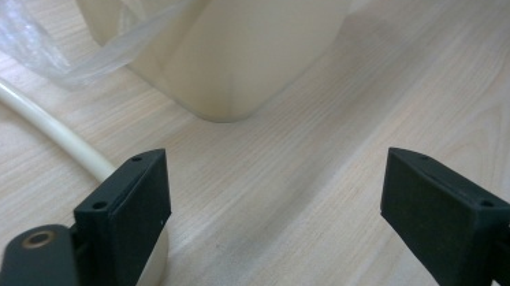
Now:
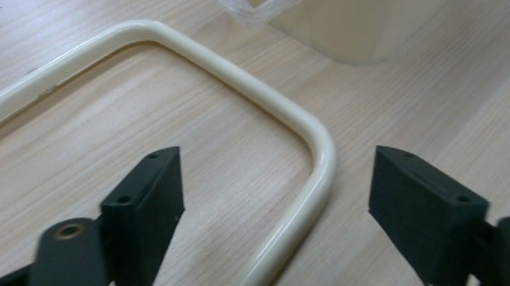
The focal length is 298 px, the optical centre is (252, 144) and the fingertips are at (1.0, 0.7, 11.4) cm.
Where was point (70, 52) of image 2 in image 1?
out of view
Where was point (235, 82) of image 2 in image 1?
[65, 147]
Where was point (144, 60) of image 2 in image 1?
out of view
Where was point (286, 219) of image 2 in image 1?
out of view
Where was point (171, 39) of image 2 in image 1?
out of view
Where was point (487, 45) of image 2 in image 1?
[354, 101]
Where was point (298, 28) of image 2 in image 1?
[158, 80]
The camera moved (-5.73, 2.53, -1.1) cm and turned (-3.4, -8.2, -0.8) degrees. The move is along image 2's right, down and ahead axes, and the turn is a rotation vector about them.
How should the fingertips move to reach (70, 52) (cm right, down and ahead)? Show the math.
Same point in image 1: out of view, so can't triangulate
Depth ~ 17.4 cm
Right of the camera ~ -10.8 cm
Down from the camera ~ -5.4 cm
From the fingertips = (right, down, depth) - fingertips = (-10.8, -5.4, 17.4) - (1.0, 0.7, 11.4) = (-11.8, -6.1, 6.0) cm
Between the fingers? no
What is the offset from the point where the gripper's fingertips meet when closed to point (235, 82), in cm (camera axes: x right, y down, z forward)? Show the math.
Same point in image 1: (65, 147)
Lens distortion: small
With the camera's turn undone = (65, 147) rotated by (3.4, 8.2, 0.8) degrees = (120, 128)
Shift in x = 120 - 235 = -115 px
Pixels from centre = 120 - 252 = -132 px
Depth = (focal length * move right - pixels from centre * move ahead) / shift = (298 * (-5.73) - (-132) * (-1.1)) / (-115) = (-1707.54 - 145.2) / (-115) = -1852.74 / (-115) = 16.1 cm
Right of the camera = (x - centre x) * depth / focal length = (235 - 252) * 16.1 / 298 = -0.9 cm
Down from the camera = (y - centre y) * depth / focal length = (82 - 144) * 16.1 / 298 = -3.3 cm
From the fingertips = (right, down, depth) - fingertips = (-0.9, -3.3, 16.1) - (1.0, 0.7, 11.4) = (-1.9, -4.0, 4.7) cm
Between the fingers? no
